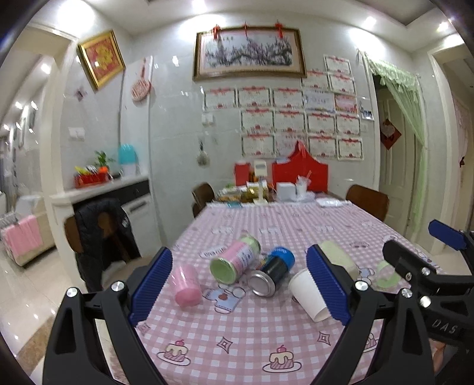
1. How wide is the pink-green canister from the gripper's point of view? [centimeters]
6.0 centimeters
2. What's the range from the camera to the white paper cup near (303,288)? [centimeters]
27.2 centimeters
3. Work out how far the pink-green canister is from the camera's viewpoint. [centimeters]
35.1 centimeters
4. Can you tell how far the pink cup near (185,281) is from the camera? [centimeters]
30.0 centimeters
